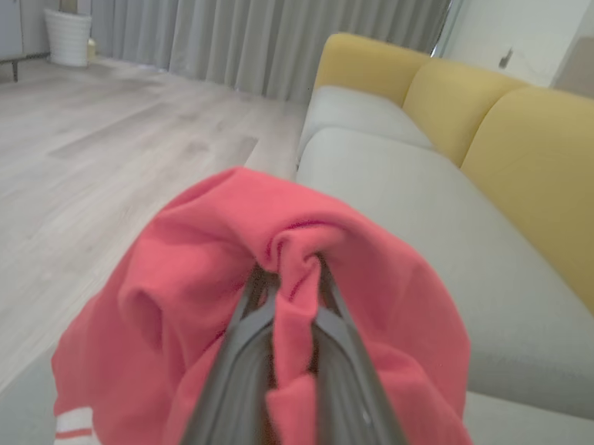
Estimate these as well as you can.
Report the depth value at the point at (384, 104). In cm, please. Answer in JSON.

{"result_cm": 225.0}

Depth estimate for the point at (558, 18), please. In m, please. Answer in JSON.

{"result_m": 1.602}

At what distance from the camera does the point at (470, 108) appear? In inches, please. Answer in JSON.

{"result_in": 59.2}

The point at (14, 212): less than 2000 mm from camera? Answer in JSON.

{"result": true}

